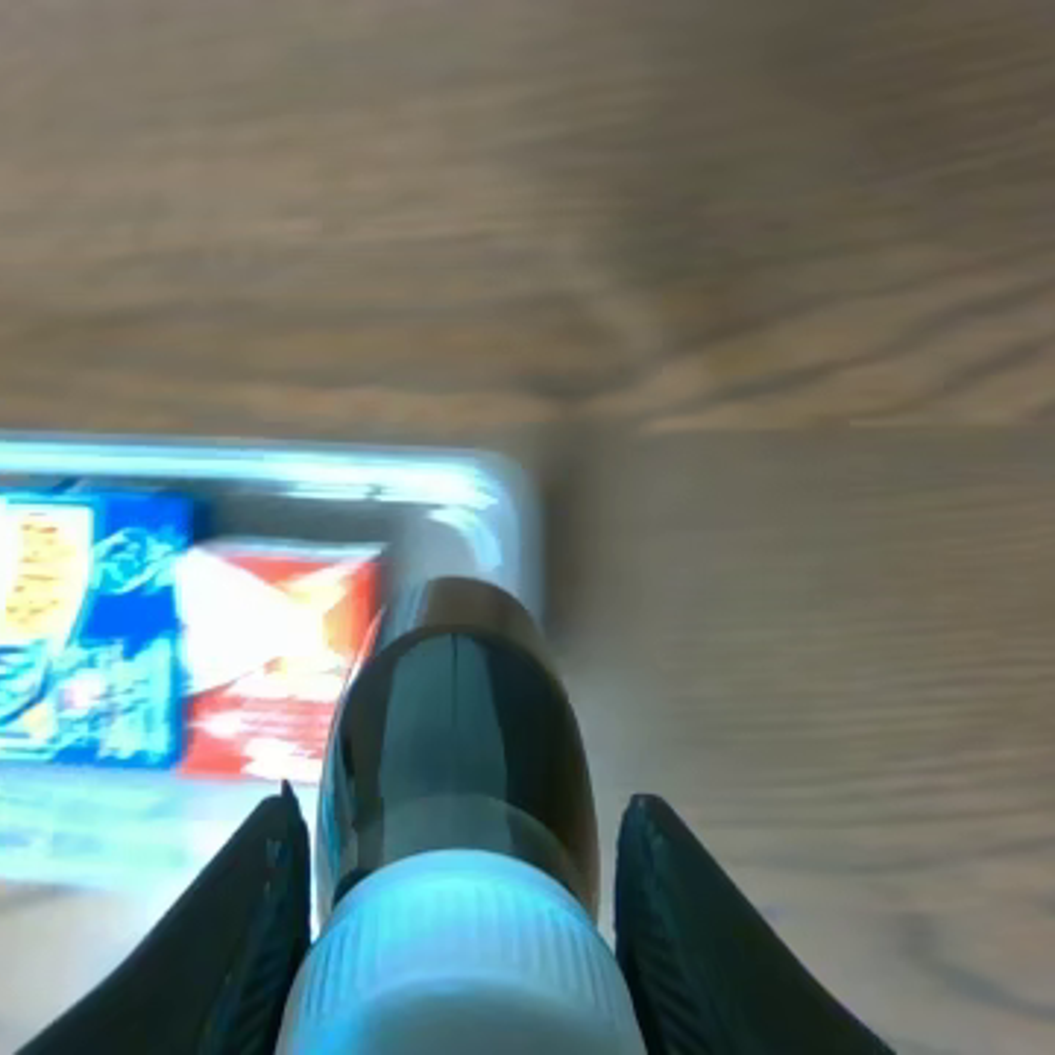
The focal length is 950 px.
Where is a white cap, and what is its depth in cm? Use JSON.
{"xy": [458, 965], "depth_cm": 6.8}
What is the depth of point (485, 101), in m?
0.365
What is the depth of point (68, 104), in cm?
38.7
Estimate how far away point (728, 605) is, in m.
0.356
